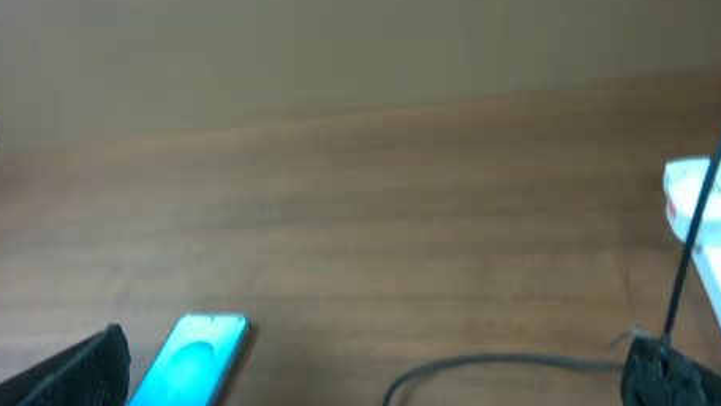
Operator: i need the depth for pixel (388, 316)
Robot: From the viewpoint of this photo, pixel (388, 316) is 404 mm away.
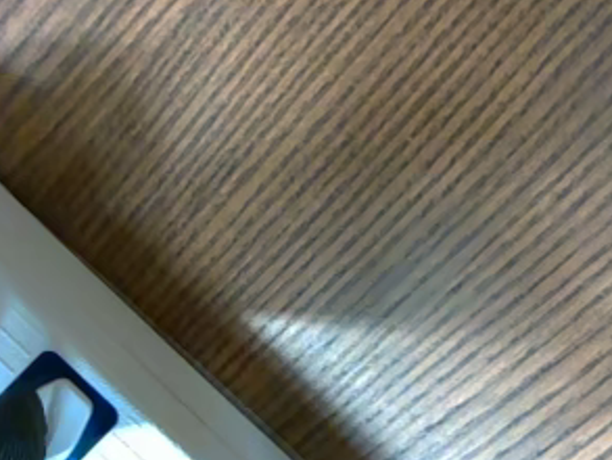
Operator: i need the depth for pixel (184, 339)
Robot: From the viewpoint of this photo, pixel (184, 339) is 124 mm away.
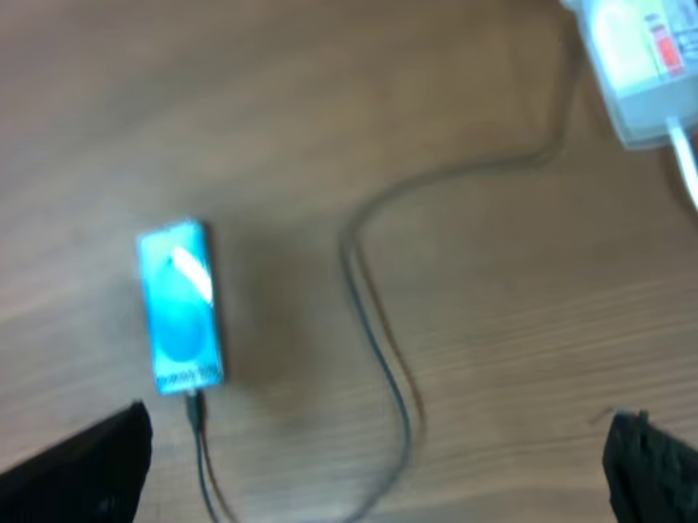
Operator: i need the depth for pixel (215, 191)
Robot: From the viewpoint of this photo, pixel (215, 191) is 435 mm away.
